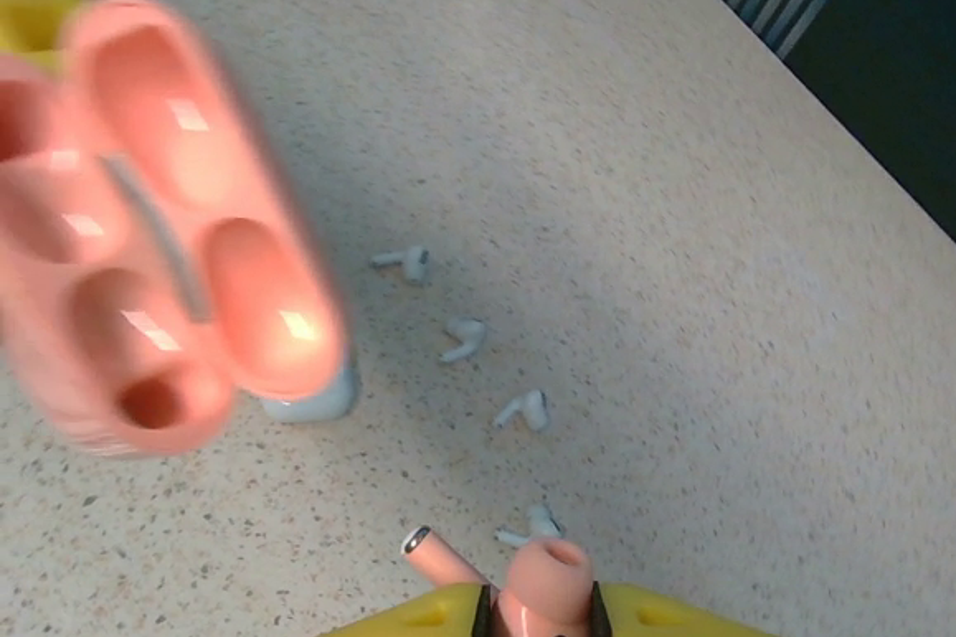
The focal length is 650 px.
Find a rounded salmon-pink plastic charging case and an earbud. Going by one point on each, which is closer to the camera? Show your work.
Rounded salmon-pink plastic charging case: pixel (134, 373), depth ~ 9.5 cm
Earbud: pixel (464, 329), depth ~ 36.1 cm
Depths: 9.5 < 36.1
Closer to the camera: rounded salmon-pink plastic charging case
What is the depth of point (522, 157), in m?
0.452
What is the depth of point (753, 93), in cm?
57.5
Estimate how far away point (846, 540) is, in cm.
38.2
